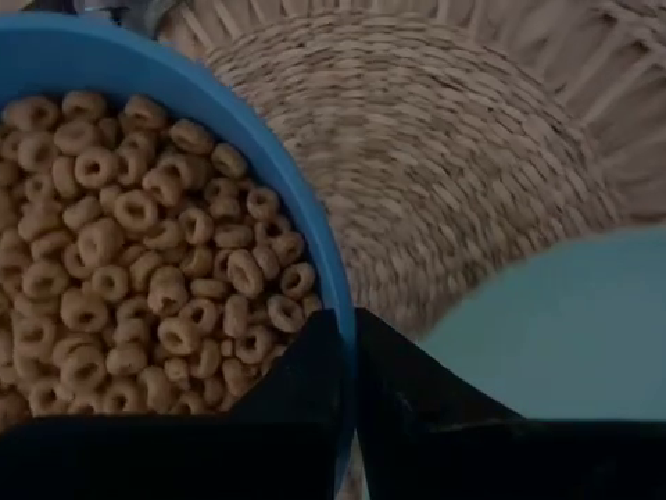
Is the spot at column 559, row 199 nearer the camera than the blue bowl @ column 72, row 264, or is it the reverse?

blue bowl @ column 72, row 264

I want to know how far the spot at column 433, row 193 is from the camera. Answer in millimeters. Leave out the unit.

194

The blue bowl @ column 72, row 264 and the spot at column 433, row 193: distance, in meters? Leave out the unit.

0.14

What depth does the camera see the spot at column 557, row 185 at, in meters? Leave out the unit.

0.19

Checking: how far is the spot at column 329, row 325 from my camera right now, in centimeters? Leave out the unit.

9

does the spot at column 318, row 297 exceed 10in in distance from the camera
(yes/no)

No

